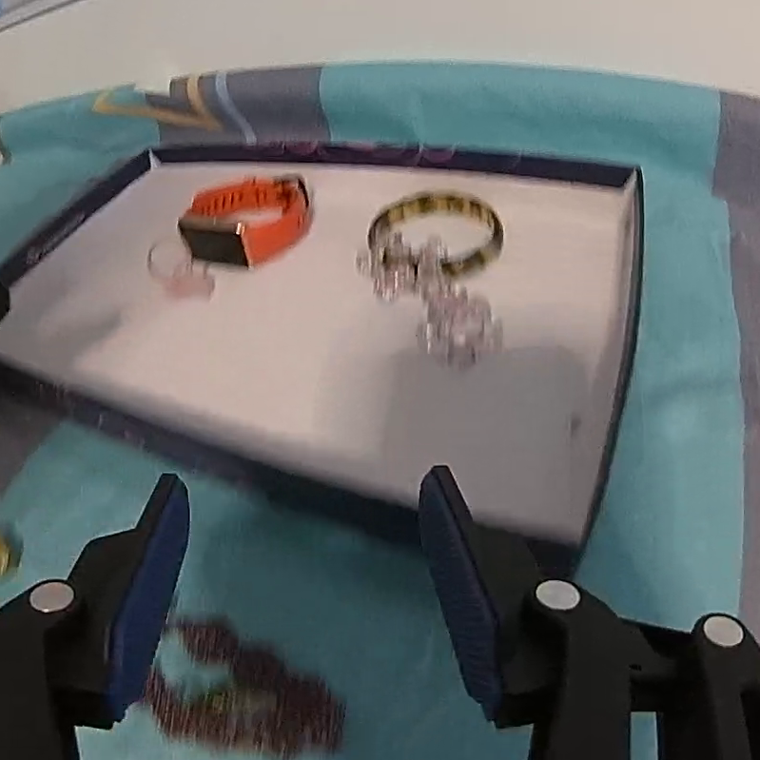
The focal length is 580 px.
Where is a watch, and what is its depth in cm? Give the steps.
Position in the image: (210, 231)
Opposite edges: (184, 240), (309, 206)
Apparent size = sqrt((309 - 184)**2 + (240 - 206)**2) = 130 px
Actual size ~ 6.4 cm
Distance = focal length * actual size / apparent size = 580 * 6.4 / 130 = 28.6 cm
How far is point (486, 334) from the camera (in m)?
0.211
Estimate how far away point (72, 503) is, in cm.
19.9
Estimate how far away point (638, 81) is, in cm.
26.6
